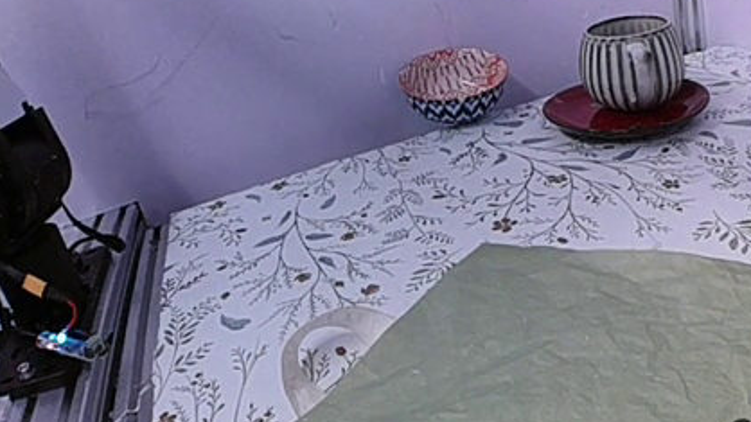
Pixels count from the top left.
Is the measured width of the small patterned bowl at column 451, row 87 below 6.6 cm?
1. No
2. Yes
1
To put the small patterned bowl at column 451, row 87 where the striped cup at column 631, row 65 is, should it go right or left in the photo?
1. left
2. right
2
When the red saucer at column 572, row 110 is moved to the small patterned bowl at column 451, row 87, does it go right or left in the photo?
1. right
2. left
2
